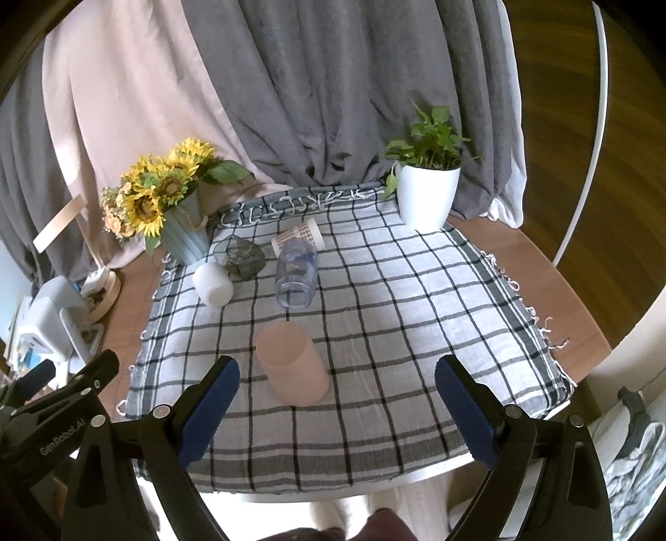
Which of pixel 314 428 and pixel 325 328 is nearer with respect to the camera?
pixel 314 428

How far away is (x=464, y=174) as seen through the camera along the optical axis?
0.52 meters

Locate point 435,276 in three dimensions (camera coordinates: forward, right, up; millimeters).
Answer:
(445, 181, 16)

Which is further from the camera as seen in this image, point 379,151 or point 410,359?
point 379,151

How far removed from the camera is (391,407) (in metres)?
0.30

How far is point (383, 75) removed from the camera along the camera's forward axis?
430 mm

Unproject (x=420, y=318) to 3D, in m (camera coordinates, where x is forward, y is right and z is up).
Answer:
(0.388, 0.132, -0.051)

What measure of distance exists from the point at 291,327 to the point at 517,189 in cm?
61.0

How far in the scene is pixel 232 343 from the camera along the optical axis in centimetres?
38.4

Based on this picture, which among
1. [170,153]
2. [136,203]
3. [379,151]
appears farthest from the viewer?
[379,151]

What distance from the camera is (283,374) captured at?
0.813ft

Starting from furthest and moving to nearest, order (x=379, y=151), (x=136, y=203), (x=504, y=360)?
(x=379, y=151), (x=136, y=203), (x=504, y=360)

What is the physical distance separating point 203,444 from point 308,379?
0.21 metres

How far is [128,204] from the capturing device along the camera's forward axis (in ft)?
1.09

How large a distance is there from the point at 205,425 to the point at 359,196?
646 millimetres

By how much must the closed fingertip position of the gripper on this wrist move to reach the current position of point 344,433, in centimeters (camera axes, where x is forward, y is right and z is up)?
(14.9, 0.8, -14.5)

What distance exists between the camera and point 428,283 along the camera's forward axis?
1.432 ft

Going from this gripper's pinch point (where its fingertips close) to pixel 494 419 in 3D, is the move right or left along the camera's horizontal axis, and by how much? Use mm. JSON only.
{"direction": "right", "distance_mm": 49}

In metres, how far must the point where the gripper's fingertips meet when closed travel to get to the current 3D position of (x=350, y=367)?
0.23

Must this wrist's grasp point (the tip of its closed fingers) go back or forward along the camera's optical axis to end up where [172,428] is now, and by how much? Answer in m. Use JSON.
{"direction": "back", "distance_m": 0.069}

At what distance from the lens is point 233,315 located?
42.4 centimetres

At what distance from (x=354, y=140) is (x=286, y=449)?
1.927 feet

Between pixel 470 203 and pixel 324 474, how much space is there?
627 mm

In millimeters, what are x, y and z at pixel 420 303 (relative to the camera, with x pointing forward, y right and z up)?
(408, 139, -29)

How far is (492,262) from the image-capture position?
44.9 centimetres

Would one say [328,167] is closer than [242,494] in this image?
No

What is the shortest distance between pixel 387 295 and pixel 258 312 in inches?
8.70
